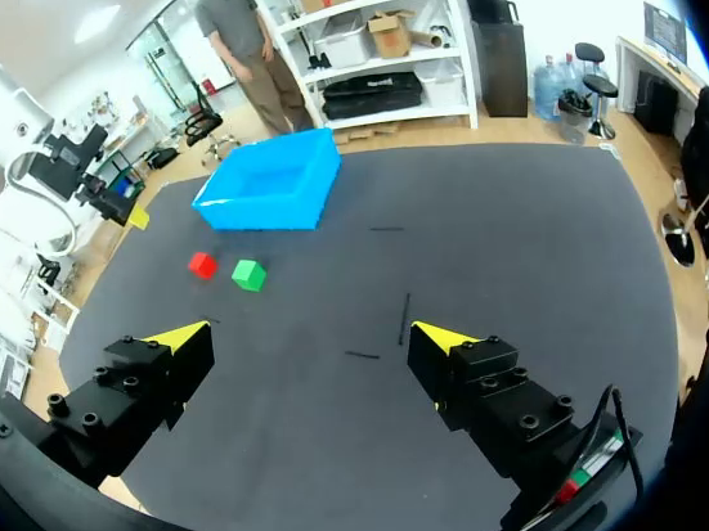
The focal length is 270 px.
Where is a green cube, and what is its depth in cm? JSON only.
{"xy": [250, 274], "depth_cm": 34.5}
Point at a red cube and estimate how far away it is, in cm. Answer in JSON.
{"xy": [201, 266], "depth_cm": 40.0}
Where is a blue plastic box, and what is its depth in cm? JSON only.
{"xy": [273, 184], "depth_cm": 51.3}
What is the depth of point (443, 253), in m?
0.289
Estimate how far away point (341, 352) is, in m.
0.260
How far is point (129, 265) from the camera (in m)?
0.554
